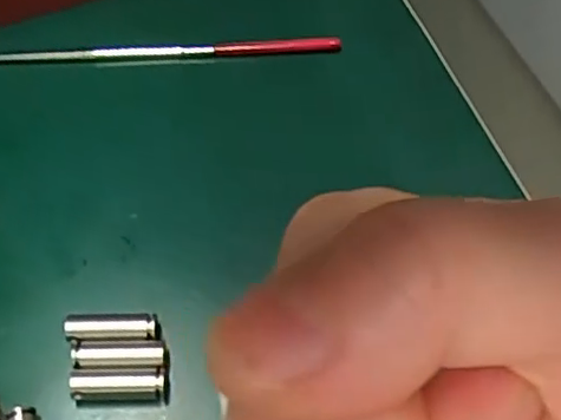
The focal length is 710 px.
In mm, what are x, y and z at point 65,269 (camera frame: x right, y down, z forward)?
(-64, 18, 211)

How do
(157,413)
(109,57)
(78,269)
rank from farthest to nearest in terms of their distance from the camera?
(109,57) → (78,269) → (157,413)

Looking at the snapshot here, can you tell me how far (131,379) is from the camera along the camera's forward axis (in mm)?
187

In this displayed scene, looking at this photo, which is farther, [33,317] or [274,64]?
[274,64]

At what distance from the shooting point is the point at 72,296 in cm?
20.6

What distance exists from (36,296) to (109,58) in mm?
95

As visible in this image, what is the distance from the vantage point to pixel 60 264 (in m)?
0.212

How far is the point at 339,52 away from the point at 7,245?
0.135 meters

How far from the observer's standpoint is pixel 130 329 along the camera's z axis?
19.5 centimetres

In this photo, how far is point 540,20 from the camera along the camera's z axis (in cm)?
114.3

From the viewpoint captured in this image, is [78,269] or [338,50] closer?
[78,269]

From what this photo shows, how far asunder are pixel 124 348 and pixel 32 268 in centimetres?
4.3

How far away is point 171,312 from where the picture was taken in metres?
0.202

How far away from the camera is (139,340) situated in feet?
0.633

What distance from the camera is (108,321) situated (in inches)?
7.69

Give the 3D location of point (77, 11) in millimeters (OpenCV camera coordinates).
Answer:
(-79, -77, 274)

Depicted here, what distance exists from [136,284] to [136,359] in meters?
0.026

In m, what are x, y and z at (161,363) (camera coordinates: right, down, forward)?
(-0.032, 0.041, 0.190)

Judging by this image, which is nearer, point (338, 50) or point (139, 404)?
point (139, 404)

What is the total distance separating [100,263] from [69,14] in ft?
0.370

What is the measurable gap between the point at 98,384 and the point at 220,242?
56 mm

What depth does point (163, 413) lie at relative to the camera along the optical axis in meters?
0.188

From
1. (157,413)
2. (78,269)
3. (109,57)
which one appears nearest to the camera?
(157,413)
